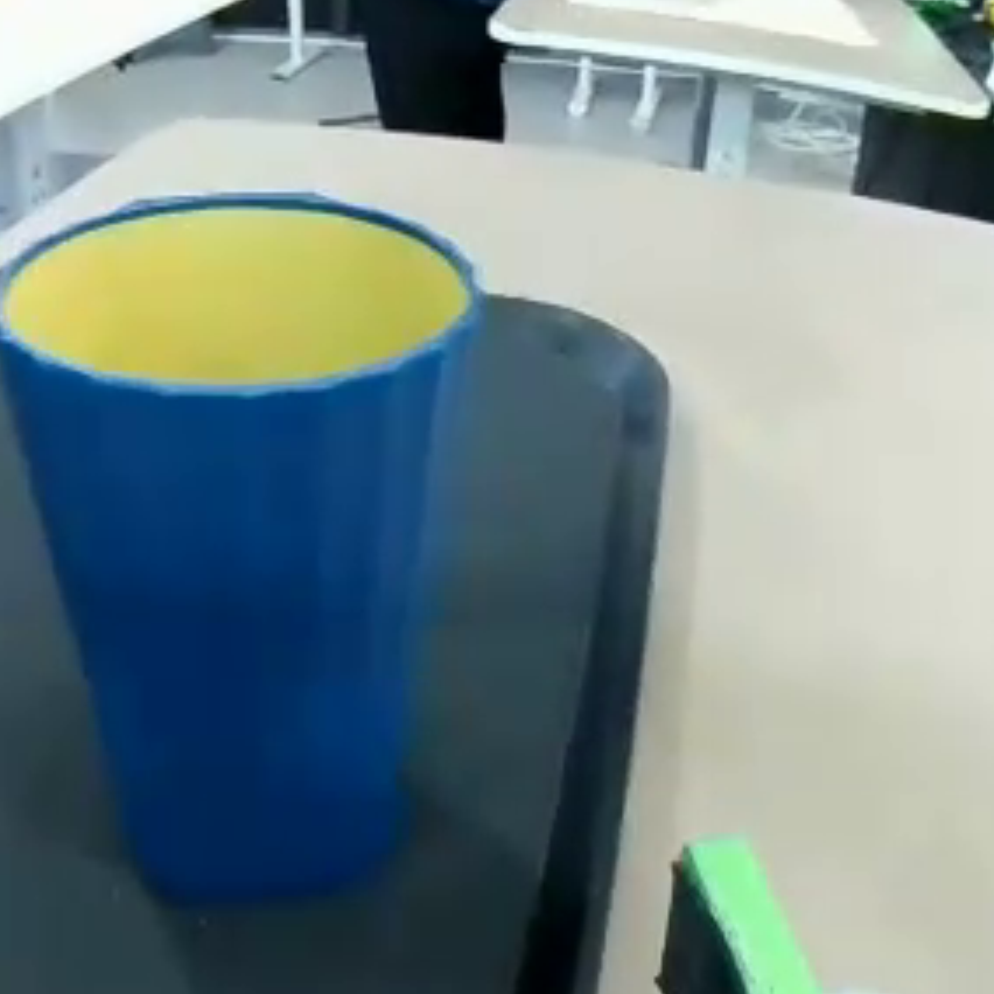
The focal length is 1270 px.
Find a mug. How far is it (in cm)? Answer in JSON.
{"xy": [239, 526], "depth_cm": 18.2}
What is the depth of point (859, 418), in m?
0.409
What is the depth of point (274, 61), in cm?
429.9
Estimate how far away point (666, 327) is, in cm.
46.6
